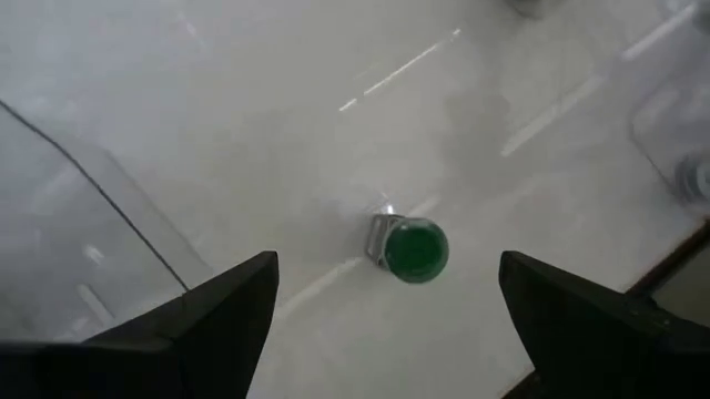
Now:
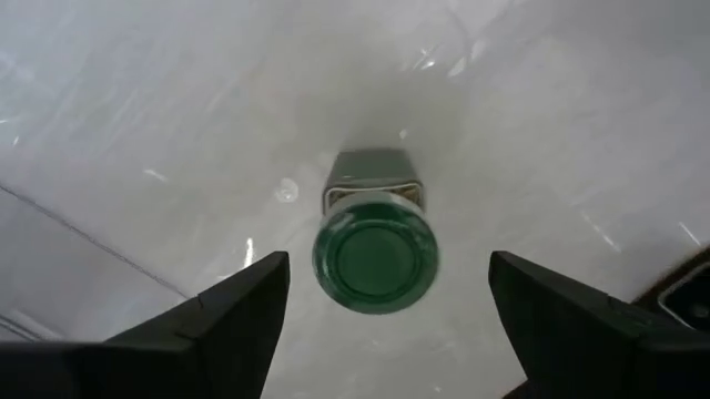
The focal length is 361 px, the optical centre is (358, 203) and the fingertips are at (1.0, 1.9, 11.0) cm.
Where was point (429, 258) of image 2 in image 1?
[444, 248]
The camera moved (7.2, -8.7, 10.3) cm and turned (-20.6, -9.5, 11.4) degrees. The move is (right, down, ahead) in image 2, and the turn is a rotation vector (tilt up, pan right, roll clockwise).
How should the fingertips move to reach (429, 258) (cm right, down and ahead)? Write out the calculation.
Same point in image 1: (444, 248)
Lens distortion: small
Corrected for the turn = (444, 248) rotated by (20.6, 9.5, -11.4) degrees = (509, 89)
Disparity in y = 89 − 258 = -169 px
Pixels from centre = 89 − 203 = -114 px
Depth = (focal length × move down − pixels from centre × move ahead) ÷ disparity = (361 × (-8.7) − (-114) × 10.3) ÷ (-169) = (-3140.7 − (-1174.2)) ÷ (-169) = -1966.5 ÷ (-169) = 11.6 cm
Right of the camera = (x − centre x) × depth ÷ focal length = (429 − 358) × 11.6 ÷ 361 = 2.3 cm
Down from the camera = (y − centre y) × depth ÷ focal length = (258 − 203) × 11.6 ÷ 361 = 1.8 cm
From the fingertips = (right, down, depth) − fingertips = (2.3, 1.8, 11.6) − (1.0, 1.9, 11.0) = (1.3, -0.1, 0.6) cm
Would the fingertips close on that exact spot? maybe
